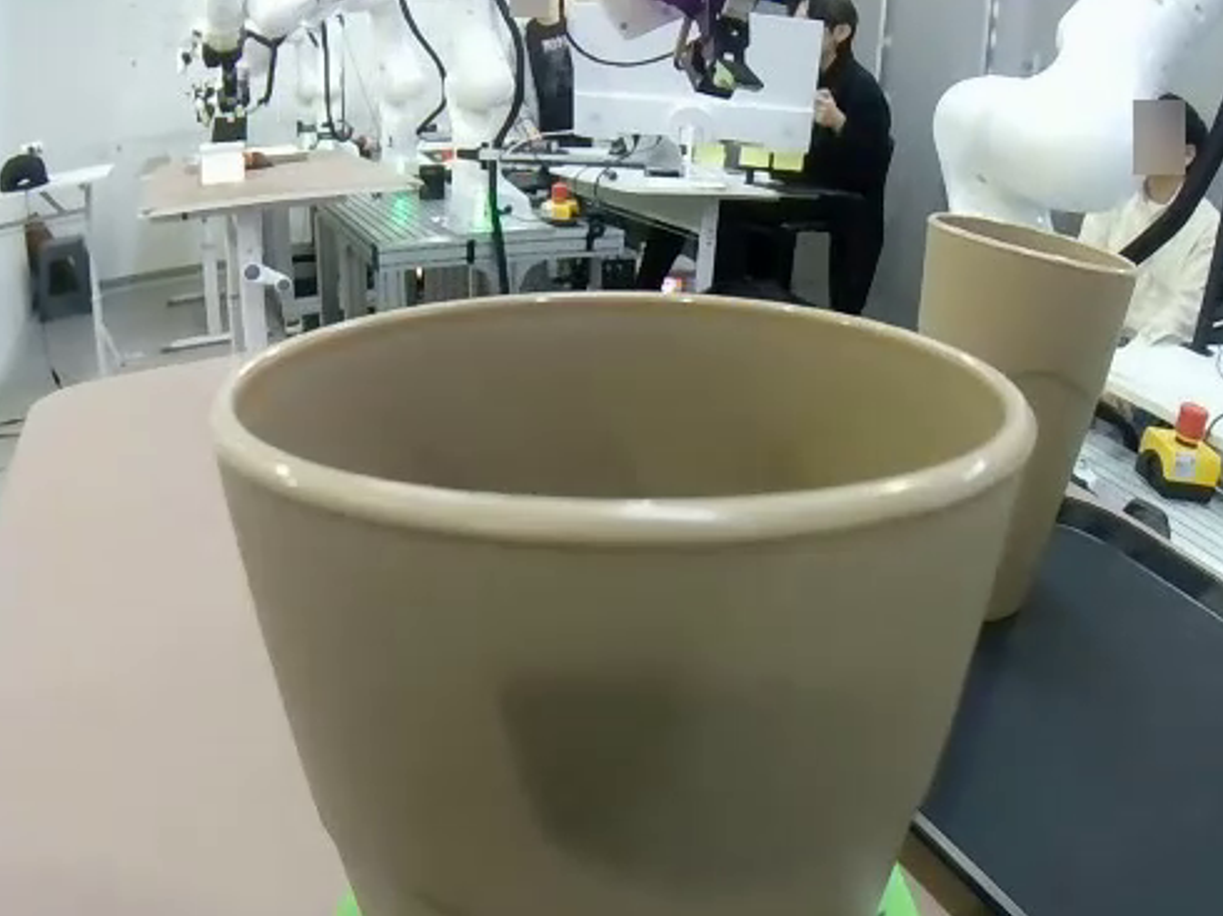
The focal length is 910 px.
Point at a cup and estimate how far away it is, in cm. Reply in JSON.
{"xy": [622, 572], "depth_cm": 5.2}
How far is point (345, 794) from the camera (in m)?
0.070
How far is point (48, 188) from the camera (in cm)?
224.1
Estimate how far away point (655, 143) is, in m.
2.178
